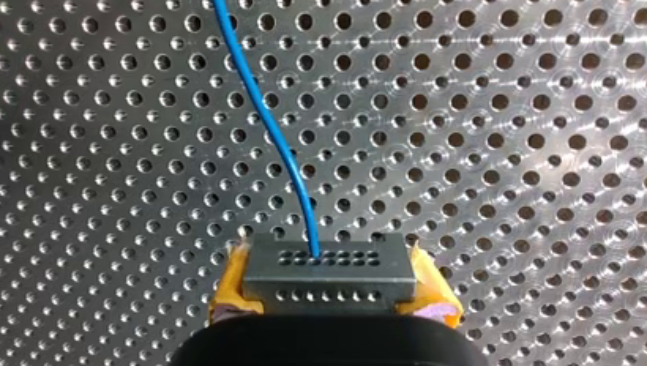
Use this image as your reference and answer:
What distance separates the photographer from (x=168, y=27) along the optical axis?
25.9 centimetres

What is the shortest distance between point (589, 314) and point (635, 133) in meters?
0.108

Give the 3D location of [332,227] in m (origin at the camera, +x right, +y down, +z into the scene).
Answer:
(0.005, 0.027, 0.282)

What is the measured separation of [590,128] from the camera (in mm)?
242

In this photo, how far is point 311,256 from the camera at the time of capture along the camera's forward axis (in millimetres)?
121

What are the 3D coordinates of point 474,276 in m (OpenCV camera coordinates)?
(0.089, 0.056, 0.280)

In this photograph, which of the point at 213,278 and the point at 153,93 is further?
the point at 213,278

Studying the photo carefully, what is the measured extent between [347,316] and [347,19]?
7.65 inches

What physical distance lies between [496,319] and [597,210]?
3.41 inches

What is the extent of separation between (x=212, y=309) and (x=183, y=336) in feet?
0.761

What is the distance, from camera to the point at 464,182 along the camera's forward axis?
261 millimetres

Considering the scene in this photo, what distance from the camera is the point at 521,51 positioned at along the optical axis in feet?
0.776

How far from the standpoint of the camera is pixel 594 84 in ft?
0.774

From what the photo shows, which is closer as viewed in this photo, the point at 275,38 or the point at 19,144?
the point at 275,38

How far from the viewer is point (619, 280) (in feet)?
0.868

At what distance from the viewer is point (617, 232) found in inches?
10.23

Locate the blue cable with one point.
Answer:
[278, 139]

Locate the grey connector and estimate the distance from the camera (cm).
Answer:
[330,267], 11.7 cm

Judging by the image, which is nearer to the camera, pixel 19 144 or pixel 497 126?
pixel 497 126
